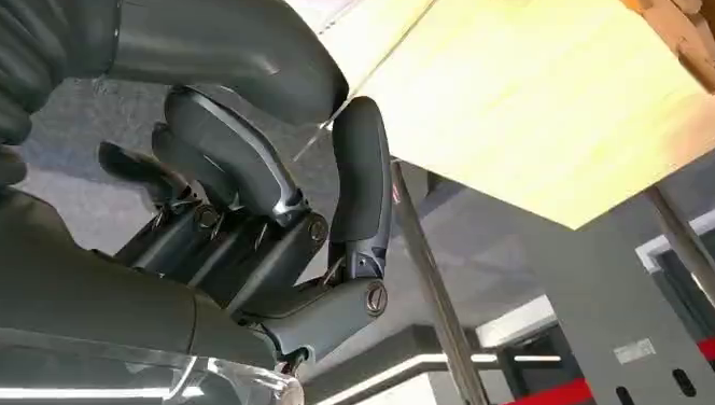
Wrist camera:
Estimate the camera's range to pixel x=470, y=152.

15.0 in.

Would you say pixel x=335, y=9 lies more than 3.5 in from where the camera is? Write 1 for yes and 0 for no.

1

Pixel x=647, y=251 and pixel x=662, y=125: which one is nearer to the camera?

Pixel x=662, y=125.

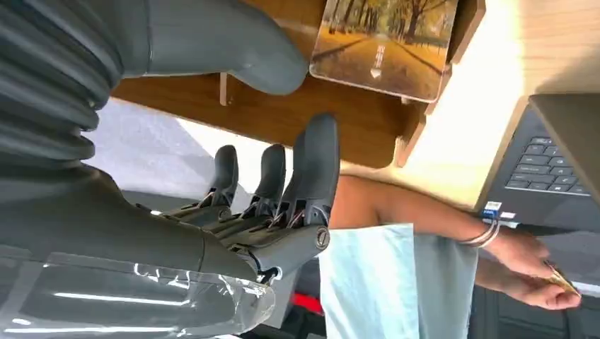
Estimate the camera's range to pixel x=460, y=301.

17.1 in.

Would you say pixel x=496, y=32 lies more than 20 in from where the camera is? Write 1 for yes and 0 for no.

0

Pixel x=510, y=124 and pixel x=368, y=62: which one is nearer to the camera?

Pixel x=368, y=62.

